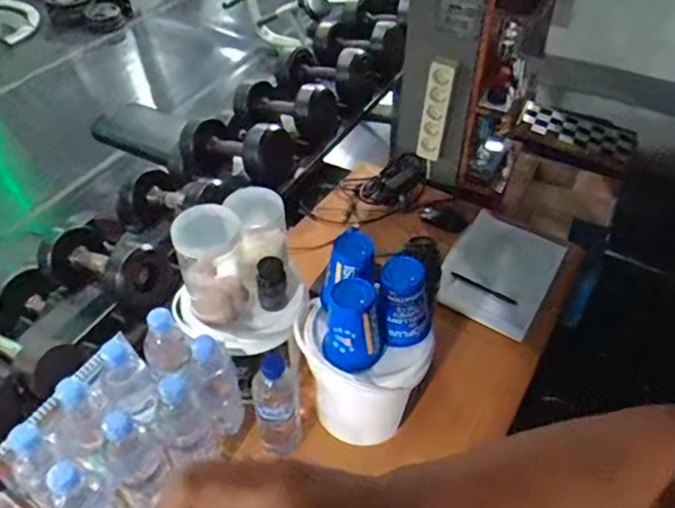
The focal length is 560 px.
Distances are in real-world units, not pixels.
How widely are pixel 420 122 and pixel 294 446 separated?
2.915 ft

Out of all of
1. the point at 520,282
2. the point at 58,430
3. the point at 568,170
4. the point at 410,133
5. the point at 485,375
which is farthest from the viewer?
the point at 568,170

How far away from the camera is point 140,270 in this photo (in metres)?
1.035

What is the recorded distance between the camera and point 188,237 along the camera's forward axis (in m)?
0.748

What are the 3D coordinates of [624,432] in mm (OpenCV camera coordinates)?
(208, 129, 398)

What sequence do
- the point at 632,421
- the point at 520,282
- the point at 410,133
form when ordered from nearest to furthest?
the point at 632,421 → the point at 520,282 → the point at 410,133

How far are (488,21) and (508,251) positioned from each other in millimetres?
581

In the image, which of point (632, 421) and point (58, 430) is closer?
point (632, 421)

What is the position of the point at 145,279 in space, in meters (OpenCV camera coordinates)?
(-0.351, 0.047, 1.036)

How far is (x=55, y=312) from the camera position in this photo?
3.641 feet

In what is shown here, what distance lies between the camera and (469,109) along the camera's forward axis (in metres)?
1.435

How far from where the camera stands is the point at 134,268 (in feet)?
3.365

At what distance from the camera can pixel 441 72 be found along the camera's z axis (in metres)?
1.320

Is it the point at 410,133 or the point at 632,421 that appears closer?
the point at 632,421

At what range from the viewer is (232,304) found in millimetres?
843

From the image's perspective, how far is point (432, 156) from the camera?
1.513 meters

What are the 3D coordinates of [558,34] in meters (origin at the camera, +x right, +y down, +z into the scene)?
(0.811, -0.806, 2.016)

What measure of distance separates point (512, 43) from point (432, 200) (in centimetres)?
48.7

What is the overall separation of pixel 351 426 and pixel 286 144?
31.31 inches

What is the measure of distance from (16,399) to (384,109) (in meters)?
2.072

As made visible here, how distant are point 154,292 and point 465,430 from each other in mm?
632

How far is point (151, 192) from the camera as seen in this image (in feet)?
4.256

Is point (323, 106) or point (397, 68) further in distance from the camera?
point (397, 68)
